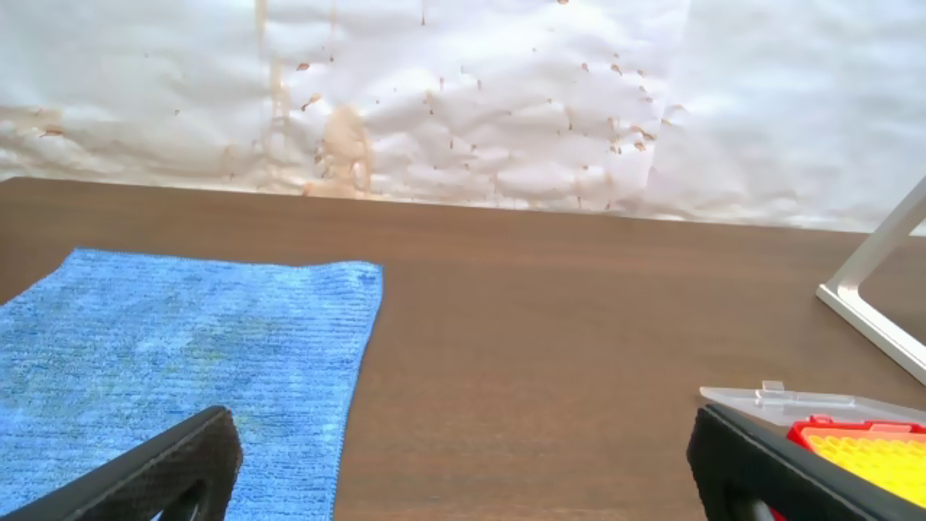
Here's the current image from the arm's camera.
> How big is the gap between the gripper tips and the tip box at (854, 443)?
[1] 26.9 cm [2] 12.2 cm [3] 18.1 cm [4] 8.2 cm
1
> Relative to the hand, does the cloth at (159, 361) fall on the left or right?
[1] left [2] right
1
> Range to the cloth at (159, 361)?
[1] 14.6 cm [2] 9.6 cm [3] 33.6 cm [4] 22.1 cm
3
